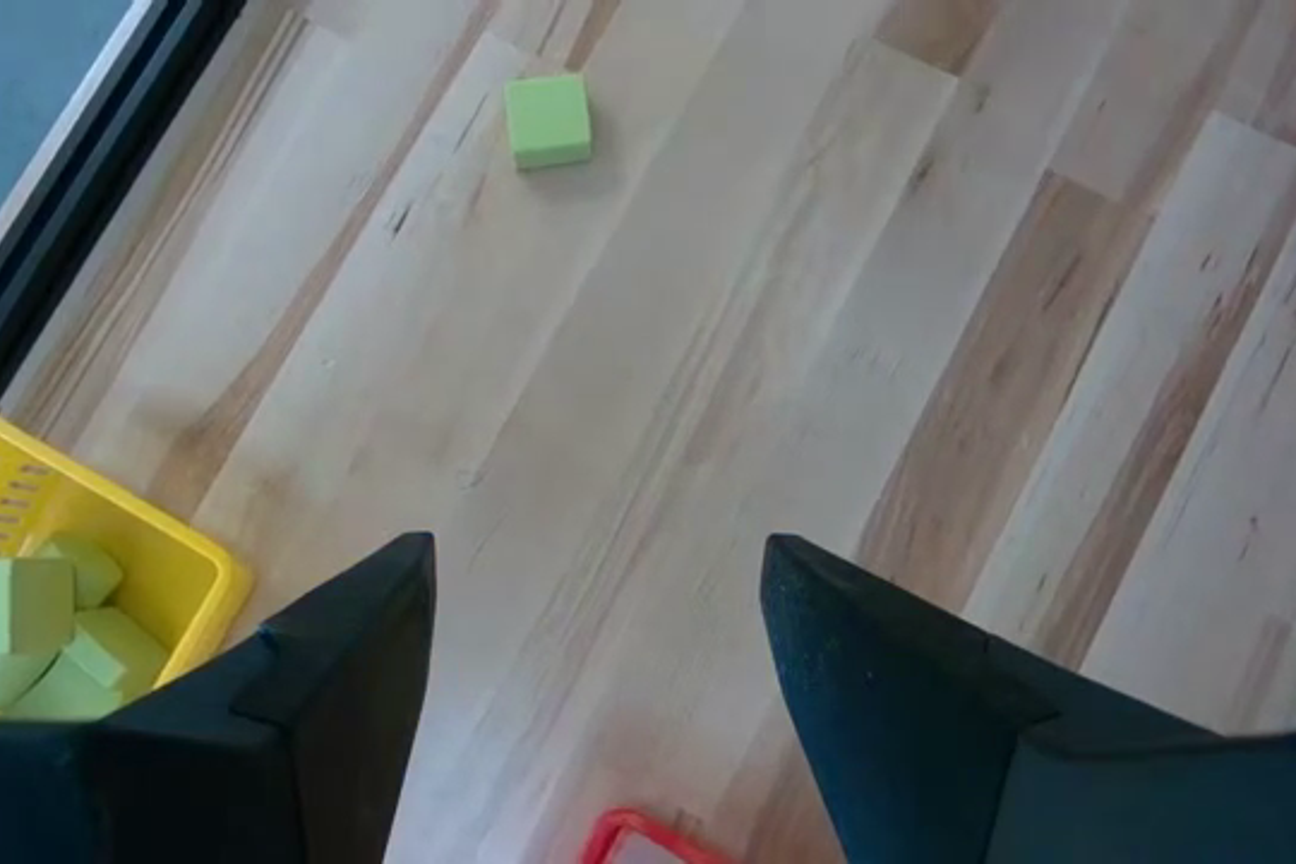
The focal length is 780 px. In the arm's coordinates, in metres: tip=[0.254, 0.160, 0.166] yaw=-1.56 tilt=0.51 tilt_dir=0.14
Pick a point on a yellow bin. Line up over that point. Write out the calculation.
Yellow bin: at (128, 541)
Going straight down, the gripper lands at: (607, 567)
Offset right in the image ≈ -0.184 m
Offset up in the image ≈ 0.010 m
Image right, in the arm's axes = (cos(yaw), sin(yaw)) = (cos(-1.56), sin(-1.56)) = (0.011, -1.000)
Image up, in the arm's axes = (-sin(yaw), cos(yaw)) = (1.000, 0.011)
Move = offset right · image right + offset up · image up = -0.184 · (0.011, -1.000) + 0.010 · (1.000, 0.011) = (0.008, 0.184) m
New position = tip + move = (0.254, 0.160) + (0.008, 0.184) = (0.262, 0.344) m
Length of the move = √(0.008² + 0.184²) = 0.184 m
Lined up before moving (within 0.02 m)? 0.184 ≥ 0.02, so no
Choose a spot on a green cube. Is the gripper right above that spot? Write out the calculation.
Green cube: at (546, 123)
Going straight down, the gripper lands at: (607, 567)
Offset right in the image ≈ -0.020 m
Offset up in the image ≈ 0.167 m
Image right, in the arm's axes = (cos(yaw), sin(yaw)) = (cos(-1.56), sin(-1.56)) = (0.011, -1.000)
Image up, in the arm's axes = (-sin(yaw), cos(yaw)) = (1.000, 0.011)
Move = offset right · image right + offset up · image up = -0.020 · (0.011, -1.000) + 0.167 · (1.000, 0.011) = (0.167, 0.022) m
New position = tip + move = (0.254, 0.160) + (0.167, 0.022) = (0.421, 0.182) m
Length of the move = √(0.167² + 0.022²) = 0.168 m
Lined up (within 0.02 m)? 0.168 ≥ 0.02, so no
